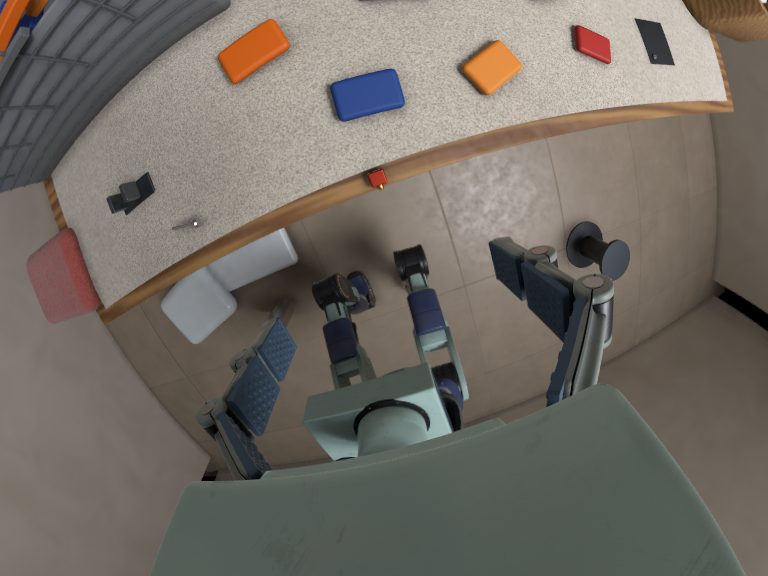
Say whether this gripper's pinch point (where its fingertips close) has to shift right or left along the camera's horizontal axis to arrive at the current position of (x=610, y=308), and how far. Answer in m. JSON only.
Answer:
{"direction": "right", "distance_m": 0.078}

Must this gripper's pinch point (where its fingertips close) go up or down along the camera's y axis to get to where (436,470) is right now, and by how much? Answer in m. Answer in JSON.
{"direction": "down", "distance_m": 0.020}

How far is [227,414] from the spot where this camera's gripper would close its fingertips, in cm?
10.3

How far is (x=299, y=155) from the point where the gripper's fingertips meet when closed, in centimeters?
43.6

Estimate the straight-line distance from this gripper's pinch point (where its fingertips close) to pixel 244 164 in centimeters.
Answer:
48.2

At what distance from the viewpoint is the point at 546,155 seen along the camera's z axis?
117.5 centimetres

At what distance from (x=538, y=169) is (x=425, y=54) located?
1022mm

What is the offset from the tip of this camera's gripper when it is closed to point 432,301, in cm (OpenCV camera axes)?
(13.0, 2.9, 64.1)

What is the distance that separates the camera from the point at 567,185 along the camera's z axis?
1.23 meters

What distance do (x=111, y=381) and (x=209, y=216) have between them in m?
1.88

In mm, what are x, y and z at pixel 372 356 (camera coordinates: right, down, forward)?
(-61, 365, 1572)

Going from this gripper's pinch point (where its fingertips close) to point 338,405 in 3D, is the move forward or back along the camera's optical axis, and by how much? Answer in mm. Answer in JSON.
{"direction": "forward", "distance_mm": 378}

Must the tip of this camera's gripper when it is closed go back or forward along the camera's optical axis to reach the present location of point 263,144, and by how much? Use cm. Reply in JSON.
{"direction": "forward", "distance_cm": 31.0}

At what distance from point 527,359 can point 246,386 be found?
1.81 metres

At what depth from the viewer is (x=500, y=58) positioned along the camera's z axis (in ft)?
1.33

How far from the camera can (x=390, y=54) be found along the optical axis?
1.389ft

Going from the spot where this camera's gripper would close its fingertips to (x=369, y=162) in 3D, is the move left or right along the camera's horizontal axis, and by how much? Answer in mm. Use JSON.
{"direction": "left", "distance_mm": 28}

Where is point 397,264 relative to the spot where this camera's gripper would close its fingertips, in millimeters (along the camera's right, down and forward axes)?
(38, -77, 721)

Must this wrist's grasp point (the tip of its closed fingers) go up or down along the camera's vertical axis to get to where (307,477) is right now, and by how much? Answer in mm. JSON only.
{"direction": "down", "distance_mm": 27}

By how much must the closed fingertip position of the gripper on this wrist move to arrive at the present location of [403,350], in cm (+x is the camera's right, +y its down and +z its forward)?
(10.1, 32.3, 139.3)
